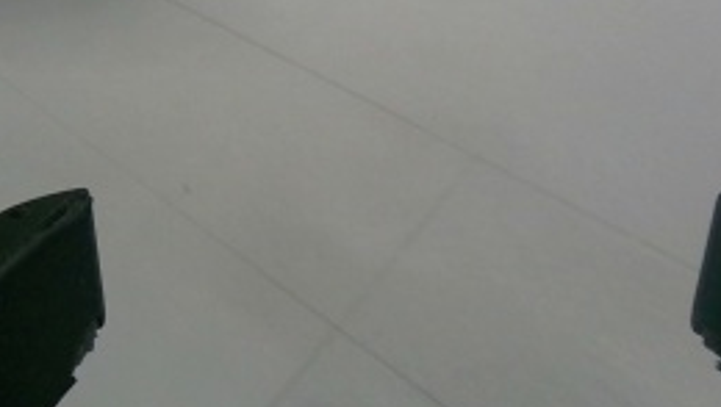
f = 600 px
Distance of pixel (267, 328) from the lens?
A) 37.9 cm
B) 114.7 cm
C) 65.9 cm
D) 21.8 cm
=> D) 21.8 cm
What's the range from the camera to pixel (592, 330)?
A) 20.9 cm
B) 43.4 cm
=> A) 20.9 cm
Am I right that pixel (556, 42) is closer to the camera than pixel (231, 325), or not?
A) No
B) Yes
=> A) No
